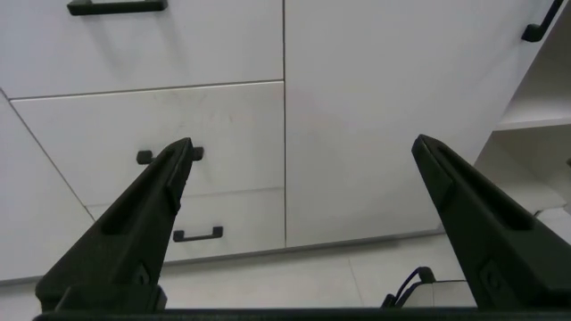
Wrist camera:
(1) Depth of point (351, 61) from the viewer?
Solution: Around 41.4 centimeters.
(2) Tell me how far into the scene point (114, 242) sits, measured from the camera.
Solution: Around 7.2 centimeters.
(3) Estimate how far from the lens point (201, 290) is.
Solution: Around 73.2 centimeters.
(4) Would point (482, 192) be farther from the viewpoint than point (111, 131)? (yes/no)
Solution: No.
(5) 4.1 centimeters — is point (83, 257) closer than that to the camera? (yes/no)
Solution: No.
